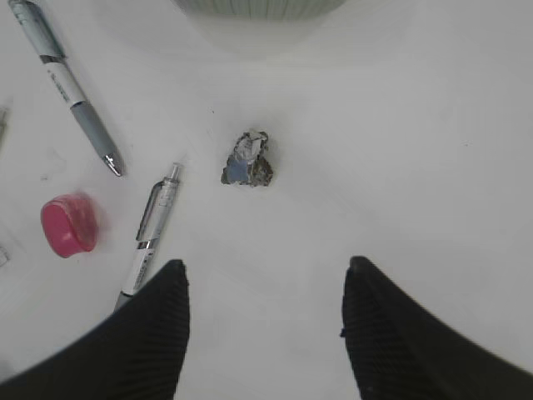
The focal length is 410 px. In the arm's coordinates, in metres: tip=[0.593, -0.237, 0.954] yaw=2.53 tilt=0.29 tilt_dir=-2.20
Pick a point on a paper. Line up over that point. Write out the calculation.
Paper: pixel (247, 161)
Going straight down, the gripper lands at: (258, 187)
Offset right in the picture ≈ -0.007 m
Offset up in the picture ≈ 0.022 m
Picture right, in the arm's axes = (cos(yaw), sin(yaw)) = (cos(2.53), sin(2.53)) = (-0.819, 0.574)
Picture up, in the arm's axes = (-sin(yaw), cos(yaw)) = (-0.574, -0.819)
Move = offset right × picture right + offset up × picture up = -0.007 × (-0.819, 0.574) + 0.022 × (-0.574, -0.819) = (-0.007, -0.022) m
Goal = tip + move = (0.593, -0.237) + (-0.007, -0.022) = (0.586, -0.259) m
Length of the move = √((-0.007)² + (-0.022)²) = 0.023 m
Lined up to begin with (within 0.02 m)? 0.023 ≥ 0.02, so no
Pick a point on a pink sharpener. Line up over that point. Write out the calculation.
Pink sharpener: pixel (69, 226)
Going straight down, the gripper lands at: (258, 187)
Offset right in the picture ≈ -0.118 m
Offset up in the picture ≈ -0.018 m
Picture right, in the arm's axes = (cos(yaw), sin(yaw)) = (cos(2.53), sin(2.53)) = (-0.819, 0.574)
Picture up, in the arm's axes = (-sin(yaw), cos(yaw)) = (-0.574, -0.819)
Move = offset right × picture right + offset up × picture up = -0.118 × (-0.819, 0.574) + (-0.018) × (-0.574, -0.819) = (0.107, -0.053) m
Goal = tip + move = (0.593, -0.237) + (0.107, -0.053) = (0.700, -0.290) m
Length of the move = √(0.107² + (-0.053)²) = 0.119 m
Lined up to begin with (within 0.02 m)? 0.119 ≥ 0.02, so no
